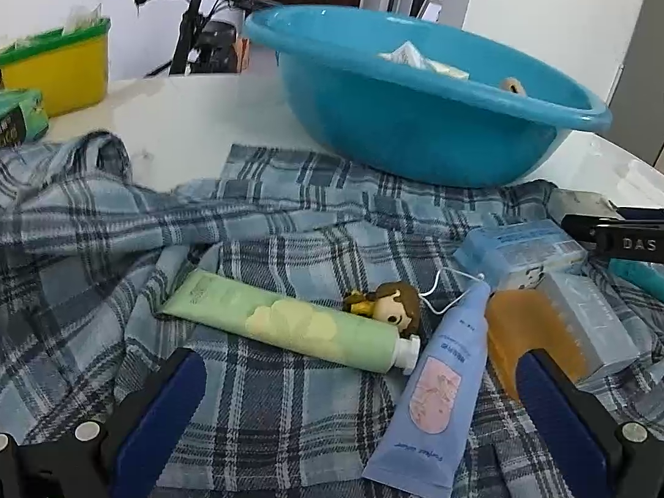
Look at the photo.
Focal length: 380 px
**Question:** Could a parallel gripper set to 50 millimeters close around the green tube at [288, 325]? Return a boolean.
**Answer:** true

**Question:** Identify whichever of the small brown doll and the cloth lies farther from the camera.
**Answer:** the small brown doll

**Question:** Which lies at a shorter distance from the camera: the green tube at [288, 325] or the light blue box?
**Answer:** the green tube

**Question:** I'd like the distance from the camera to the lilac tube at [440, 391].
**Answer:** 144 millimeters

